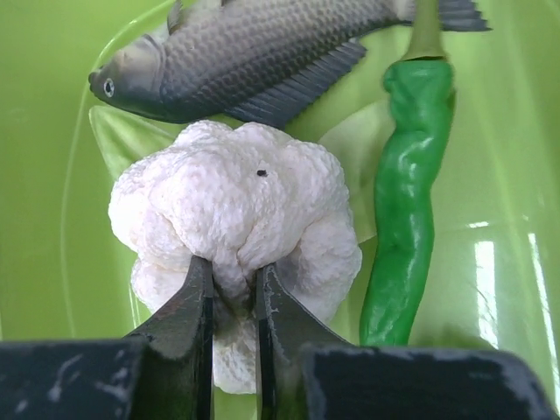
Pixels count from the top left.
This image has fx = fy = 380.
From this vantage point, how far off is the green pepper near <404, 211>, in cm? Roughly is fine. Approx. 17 cm
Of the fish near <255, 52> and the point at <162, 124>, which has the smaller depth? The fish near <255, 52>
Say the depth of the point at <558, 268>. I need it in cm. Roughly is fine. Approx. 18 cm
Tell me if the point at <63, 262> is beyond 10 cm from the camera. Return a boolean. True
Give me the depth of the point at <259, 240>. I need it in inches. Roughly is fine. Approx. 5 in
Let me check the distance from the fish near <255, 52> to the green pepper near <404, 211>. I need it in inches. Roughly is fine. Approx. 4 in
